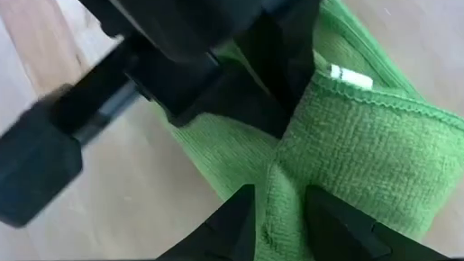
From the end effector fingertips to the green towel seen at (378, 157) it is 0.035 metres.
